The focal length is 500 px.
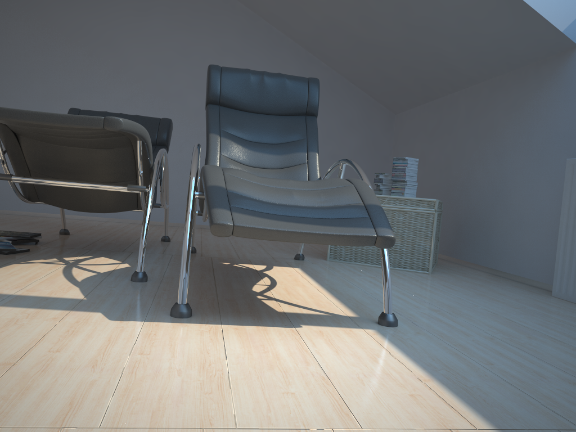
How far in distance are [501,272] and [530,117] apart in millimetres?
1105

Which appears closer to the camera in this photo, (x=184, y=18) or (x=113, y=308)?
(x=113, y=308)

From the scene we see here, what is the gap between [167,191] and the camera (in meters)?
3.65

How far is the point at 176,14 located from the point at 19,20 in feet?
5.17

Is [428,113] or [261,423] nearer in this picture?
[261,423]

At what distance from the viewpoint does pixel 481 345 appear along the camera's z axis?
170cm

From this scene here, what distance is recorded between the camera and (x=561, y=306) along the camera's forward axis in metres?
2.59

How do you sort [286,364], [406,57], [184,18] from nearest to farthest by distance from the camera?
[286,364] < [406,57] < [184,18]

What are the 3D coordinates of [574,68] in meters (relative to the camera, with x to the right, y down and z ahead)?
(1.74, -0.90, 3.04)

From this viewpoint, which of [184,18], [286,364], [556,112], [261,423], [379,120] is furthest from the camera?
[379,120]

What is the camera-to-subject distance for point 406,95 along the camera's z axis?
516 centimetres

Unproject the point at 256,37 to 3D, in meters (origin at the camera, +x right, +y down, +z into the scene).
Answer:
(-0.35, -1.98, 5.53)

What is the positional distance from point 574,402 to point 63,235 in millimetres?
3484

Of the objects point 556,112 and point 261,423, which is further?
point 556,112

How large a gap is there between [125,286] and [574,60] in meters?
2.89

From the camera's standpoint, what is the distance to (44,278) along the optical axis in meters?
2.17

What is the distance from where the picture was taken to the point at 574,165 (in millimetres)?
2800

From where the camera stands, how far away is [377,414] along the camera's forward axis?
106 cm

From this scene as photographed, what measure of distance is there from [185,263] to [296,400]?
810mm

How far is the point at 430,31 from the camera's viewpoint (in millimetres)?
3807

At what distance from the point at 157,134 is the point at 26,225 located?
156 cm

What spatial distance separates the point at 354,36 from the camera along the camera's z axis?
464 cm

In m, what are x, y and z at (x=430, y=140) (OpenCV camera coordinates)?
(1.40, -0.74, 4.91)
